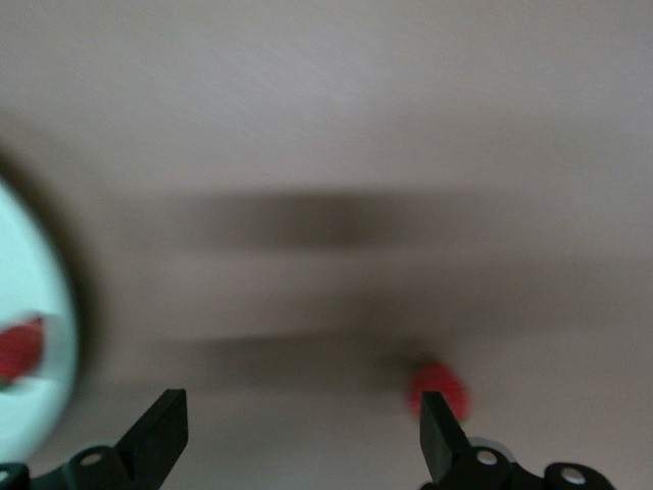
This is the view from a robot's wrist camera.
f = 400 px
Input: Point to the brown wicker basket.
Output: Not in frame.
